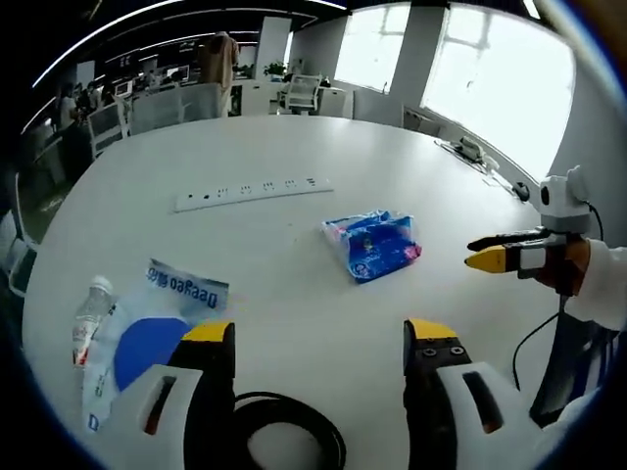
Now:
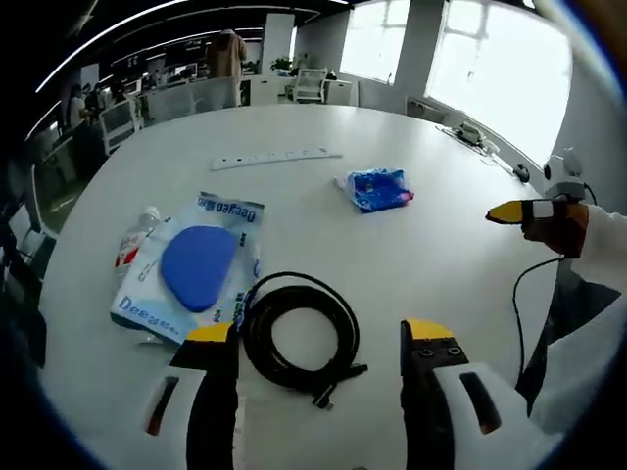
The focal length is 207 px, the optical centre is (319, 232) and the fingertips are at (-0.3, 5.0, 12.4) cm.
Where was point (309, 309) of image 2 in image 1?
[289, 425]
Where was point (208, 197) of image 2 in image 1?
[159, 267]
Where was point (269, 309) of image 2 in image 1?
[245, 425]
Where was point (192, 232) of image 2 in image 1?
[143, 326]
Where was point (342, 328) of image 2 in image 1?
[327, 447]
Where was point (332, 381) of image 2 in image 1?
out of view
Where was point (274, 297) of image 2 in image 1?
[249, 409]
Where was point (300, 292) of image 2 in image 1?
[277, 405]
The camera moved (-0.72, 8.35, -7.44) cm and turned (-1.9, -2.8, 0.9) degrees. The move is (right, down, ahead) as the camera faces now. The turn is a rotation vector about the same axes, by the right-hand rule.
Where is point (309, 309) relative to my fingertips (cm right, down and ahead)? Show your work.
Match in image 1: (289, 425)
Lens distortion: too large to triangulate
Estimated depth ≈ 20.1 cm
Right of the camera ≈ -1.0 cm
Down from the camera ≈ 7.9 cm
Offset = (right, down, depth) − fingertips = (-1.0, 7.9, 20.1) − (-0.3, 5.0, 12.4) = (-0.7, 2.9, 7.7) cm
Would closing now pinch that exact spot? no
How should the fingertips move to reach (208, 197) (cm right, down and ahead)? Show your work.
Match in image 1: (159, 267)
Lens distortion: too large to triangulate
Estimated depth ≈ 25.6 cm
Right of the camera ≈ -15.5 cm
Down from the camera ≈ -4.9 cm
Offset = (right, down, depth) − fingertips = (-15.5, -4.9, 25.6) − (-0.3, 5.0, 12.4) = (-15.2, -9.9, 13.2) cm
Would closing now pinch that exact spot? no
